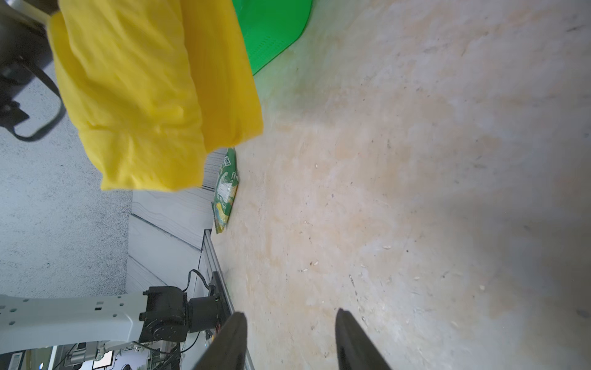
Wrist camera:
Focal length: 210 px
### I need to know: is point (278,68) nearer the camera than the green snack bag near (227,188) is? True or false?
True.

